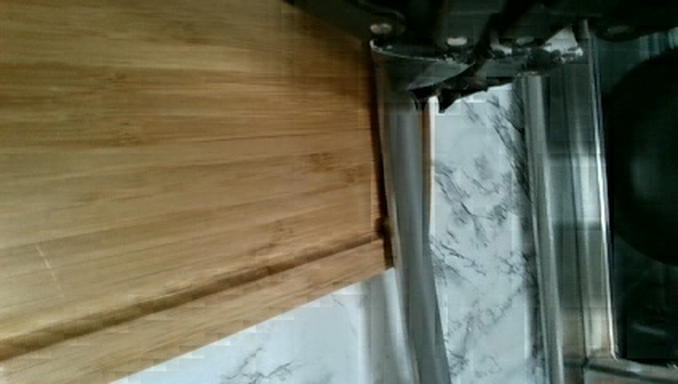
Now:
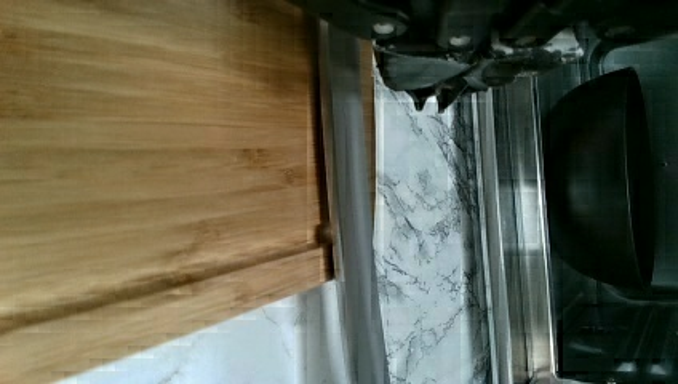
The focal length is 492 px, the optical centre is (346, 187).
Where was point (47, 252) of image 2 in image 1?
[158, 253]
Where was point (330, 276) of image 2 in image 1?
[389, 264]
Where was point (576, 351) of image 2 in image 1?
[639, 331]
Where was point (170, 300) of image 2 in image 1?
[255, 289]
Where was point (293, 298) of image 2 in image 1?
[358, 284]
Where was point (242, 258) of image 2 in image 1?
[312, 251]
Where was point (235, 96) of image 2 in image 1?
[302, 107]
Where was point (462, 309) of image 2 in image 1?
[521, 290]
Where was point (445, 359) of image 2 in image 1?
[503, 337]
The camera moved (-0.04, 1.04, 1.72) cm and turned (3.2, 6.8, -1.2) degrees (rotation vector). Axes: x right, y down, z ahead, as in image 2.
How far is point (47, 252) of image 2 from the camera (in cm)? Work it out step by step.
In image 1: (158, 253)
Lens distortion: small
Corrected for the turn = (158, 253) rotated by (-3.2, -6.8, 1.2) degrees = (84, 281)
Disparity in x = 84 - 47 = 37 px
Pixels from centre = 84 - 346 = -262 px
Depth = (focal length * move right - pixels from centre * move ahead) / disparity = (492 * (-0.04) - (-262) * 1.72) / 37 = (-19.68 - (-450.64)) / 37 = 430.96 / 37 = 11.6 cm
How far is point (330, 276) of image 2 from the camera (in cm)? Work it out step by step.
In image 1: (389, 264)
Lens distortion: small
Corrected for the turn = (389, 264) rotated by (-3.2, -6.8, 1.2) degrees = (329, 292)
Disparity in y = 292 - 276 = 16 px
Pixels from centre = 292 - 187 = 105 px
Depth = (focal length * move down - pixels from centre * move ahead) / disparity = (492 * 1.04 - 105 * 1.72) / 16 = (511.68 - 180.6) / 16 = 331.08 / 16 = 20.7 cm
